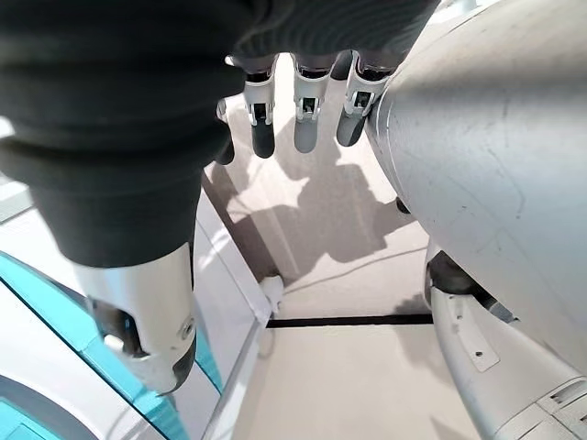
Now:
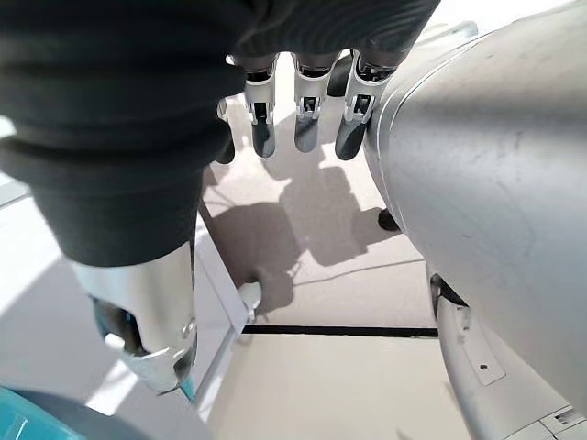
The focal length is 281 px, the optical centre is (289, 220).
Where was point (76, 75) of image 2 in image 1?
on the gripper
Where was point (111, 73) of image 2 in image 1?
on the gripper
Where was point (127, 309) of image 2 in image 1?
on the gripper
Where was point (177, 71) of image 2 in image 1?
on the gripper
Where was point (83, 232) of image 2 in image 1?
on the gripper
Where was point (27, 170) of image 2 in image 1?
on the gripper
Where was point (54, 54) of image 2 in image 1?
on the gripper
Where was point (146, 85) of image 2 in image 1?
on the gripper
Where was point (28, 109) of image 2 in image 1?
on the gripper
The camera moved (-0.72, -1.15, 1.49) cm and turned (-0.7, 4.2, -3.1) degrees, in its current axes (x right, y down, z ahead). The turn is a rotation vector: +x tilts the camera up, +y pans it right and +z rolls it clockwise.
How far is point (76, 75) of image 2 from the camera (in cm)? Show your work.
Match in image 1: it moves with the camera, so can't triangulate
Estimated depth ≈ 4.1 cm
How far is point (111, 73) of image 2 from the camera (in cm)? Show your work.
Match in image 1: it moves with the camera, so can't triangulate
Estimated depth ≈ 4.2 cm
